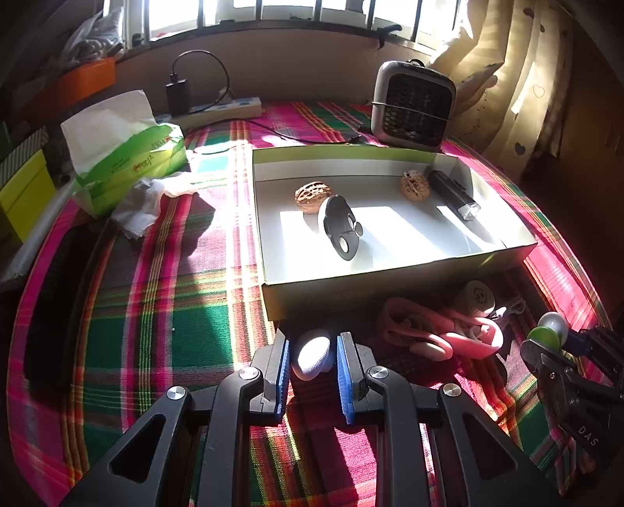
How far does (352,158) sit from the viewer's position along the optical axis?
216 mm

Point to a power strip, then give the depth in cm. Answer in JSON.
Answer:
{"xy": [222, 111], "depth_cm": 33.2}

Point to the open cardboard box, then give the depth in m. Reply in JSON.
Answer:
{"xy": [390, 281], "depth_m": 0.121}

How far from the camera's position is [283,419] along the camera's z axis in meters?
0.10

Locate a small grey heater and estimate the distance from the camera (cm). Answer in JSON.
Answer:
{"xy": [413, 105], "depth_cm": 25.2}

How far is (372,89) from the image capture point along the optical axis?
49.7 centimetres

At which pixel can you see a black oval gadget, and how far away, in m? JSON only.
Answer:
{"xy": [341, 226], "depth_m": 0.146}

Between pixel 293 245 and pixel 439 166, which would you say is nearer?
pixel 293 245

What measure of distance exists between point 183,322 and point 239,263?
0.177ft

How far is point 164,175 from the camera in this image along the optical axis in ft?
0.69

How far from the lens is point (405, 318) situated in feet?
0.41

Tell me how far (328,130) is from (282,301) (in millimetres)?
311

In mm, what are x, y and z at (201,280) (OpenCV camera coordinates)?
(-71, 10, 145)

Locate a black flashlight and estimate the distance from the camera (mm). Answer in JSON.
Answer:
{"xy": [452, 190], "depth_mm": 205}

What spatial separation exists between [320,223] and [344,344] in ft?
0.23

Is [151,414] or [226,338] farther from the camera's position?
[226,338]

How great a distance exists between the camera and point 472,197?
224 mm

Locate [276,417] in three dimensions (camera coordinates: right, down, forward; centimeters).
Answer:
(-1.1, 4.7, 6.4)

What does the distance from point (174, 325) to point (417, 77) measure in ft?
1.22

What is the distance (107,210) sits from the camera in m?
0.17

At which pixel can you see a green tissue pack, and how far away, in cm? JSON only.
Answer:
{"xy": [129, 156], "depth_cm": 18.6}

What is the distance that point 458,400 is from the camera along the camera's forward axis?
0.06 meters

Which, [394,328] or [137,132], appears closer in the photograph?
[394,328]
